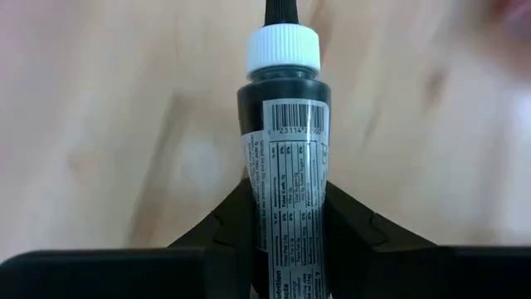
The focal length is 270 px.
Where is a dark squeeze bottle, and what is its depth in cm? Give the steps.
Pixel: (284, 99)
Opposite edges: (245, 149), (328, 149)
Span in pixels = 328 - 245 = 83 px
Actual span ~ 2.7 cm
Distance from the camera = focal length * actual span / span in pixels = 270 * 2.7 / 83 = 8.8 cm
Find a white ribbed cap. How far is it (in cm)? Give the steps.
Pixel: (283, 44)
Opposite edges: (247, 50), (319, 47)
Span in pixels = sqrt((319 - 247)**2 + (50 - 47)**2) = 72 px
Actual span ~ 2.3 cm
Distance from the camera = focal length * actual span / span in pixels = 270 * 2.3 / 72 = 8.6 cm
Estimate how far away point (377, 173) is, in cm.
13.6
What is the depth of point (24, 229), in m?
0.12
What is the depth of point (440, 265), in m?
0.04
